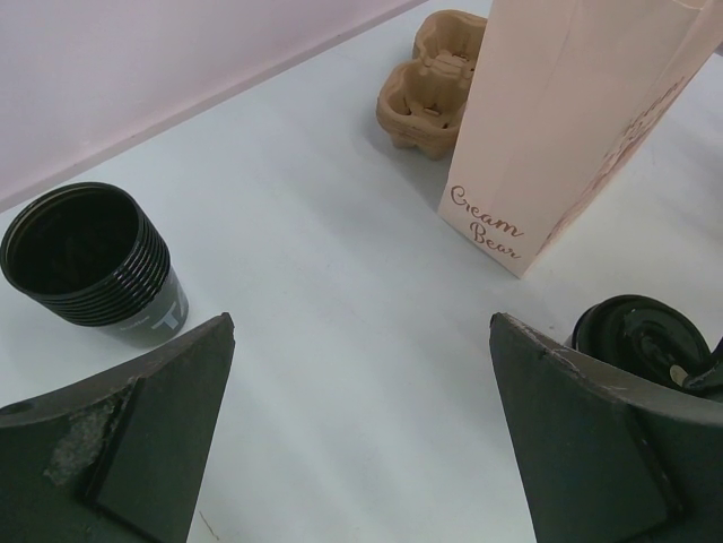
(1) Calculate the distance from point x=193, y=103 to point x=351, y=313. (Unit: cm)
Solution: The real-world distance between point x=193, y=103 and point x=351, y=313 is approximately 34.0 cm.
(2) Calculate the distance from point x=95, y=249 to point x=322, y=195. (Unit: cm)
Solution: The real-world distance between point x=95, y=249 and point x=322, y=195 is approximately 22.6 cm.
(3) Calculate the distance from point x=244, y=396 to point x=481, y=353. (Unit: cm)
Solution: The real-world distance between point x=244, y=396 and point x=481, y=353 is approximately 21.4 cm.
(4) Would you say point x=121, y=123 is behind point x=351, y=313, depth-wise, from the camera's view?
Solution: Yes.
